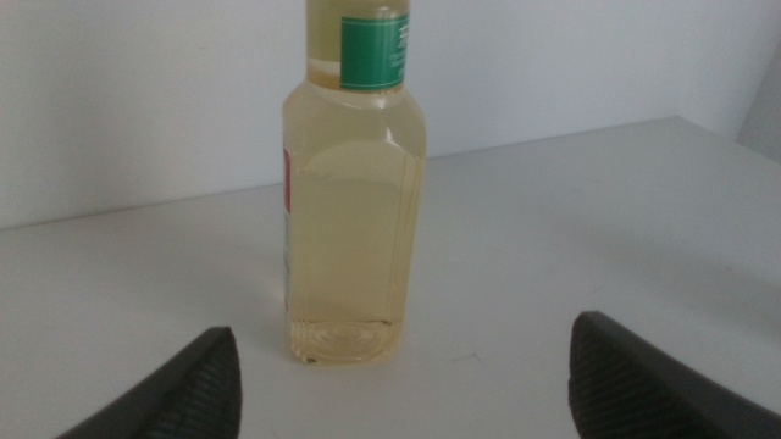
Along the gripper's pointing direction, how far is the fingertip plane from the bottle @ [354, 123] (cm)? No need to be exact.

The bottle @ [354, 123] is 13 cm ahead.

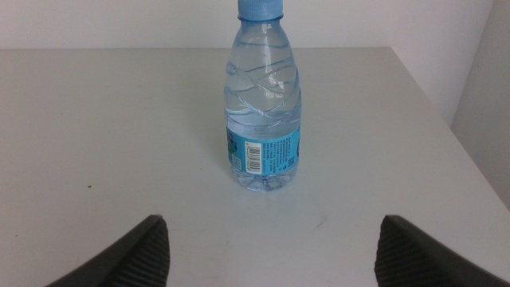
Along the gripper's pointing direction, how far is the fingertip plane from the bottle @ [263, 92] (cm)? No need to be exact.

The bottle @ [263, 92] is 16 cm ahead.

